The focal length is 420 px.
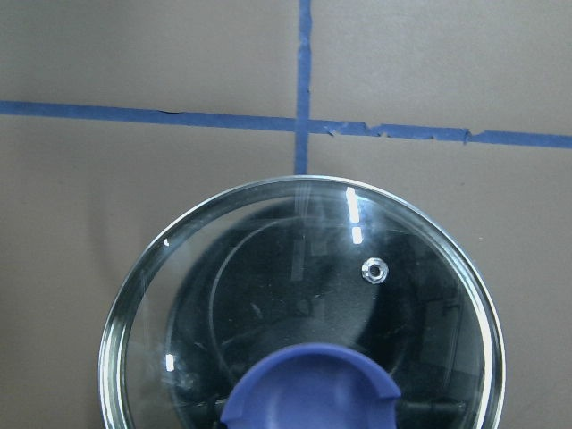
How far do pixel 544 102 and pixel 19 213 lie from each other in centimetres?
40.6

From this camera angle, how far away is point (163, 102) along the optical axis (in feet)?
1.008

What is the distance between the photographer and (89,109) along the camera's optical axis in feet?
1.001

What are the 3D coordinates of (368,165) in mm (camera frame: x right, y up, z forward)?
(62, 39, 316)

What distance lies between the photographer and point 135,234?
0.309 meters

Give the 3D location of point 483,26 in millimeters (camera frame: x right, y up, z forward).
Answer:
(150, 146, 316)

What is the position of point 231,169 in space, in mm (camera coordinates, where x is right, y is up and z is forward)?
(-41, 36, 311)

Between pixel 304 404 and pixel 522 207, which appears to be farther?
pixel 522 207

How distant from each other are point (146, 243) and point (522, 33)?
328 mm

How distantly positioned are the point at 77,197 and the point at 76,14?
134 millimetres

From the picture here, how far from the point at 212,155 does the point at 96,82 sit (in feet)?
0.325

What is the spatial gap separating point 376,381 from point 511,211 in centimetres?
23.6

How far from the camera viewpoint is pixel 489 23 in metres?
0.316

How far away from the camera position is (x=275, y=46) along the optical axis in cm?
31.0

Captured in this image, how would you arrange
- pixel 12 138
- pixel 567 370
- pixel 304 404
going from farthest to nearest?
pixel 567 370, pixel 12 138, pixel 304 404

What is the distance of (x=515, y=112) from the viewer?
12.58 inches

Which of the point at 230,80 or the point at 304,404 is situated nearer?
the point at 304,404

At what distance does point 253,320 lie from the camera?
0.252 metres

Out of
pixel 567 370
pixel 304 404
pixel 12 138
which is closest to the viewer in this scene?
pixel 304 404

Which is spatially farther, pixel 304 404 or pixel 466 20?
pixel 466 20

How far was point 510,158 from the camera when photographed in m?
0.321

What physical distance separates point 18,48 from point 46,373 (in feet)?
0.787

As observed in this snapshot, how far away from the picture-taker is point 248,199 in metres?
0.237
